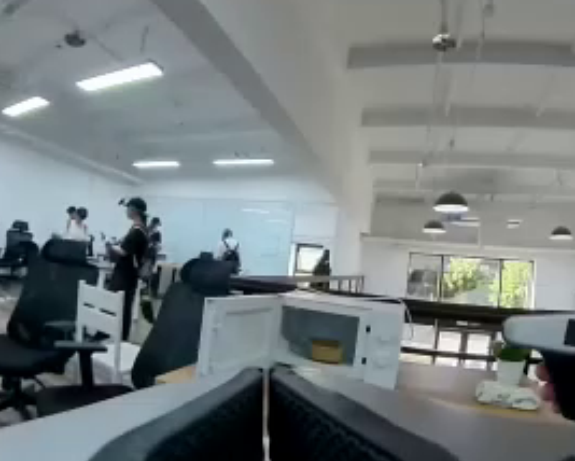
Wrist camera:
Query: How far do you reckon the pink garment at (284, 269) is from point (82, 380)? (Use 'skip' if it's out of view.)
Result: skip
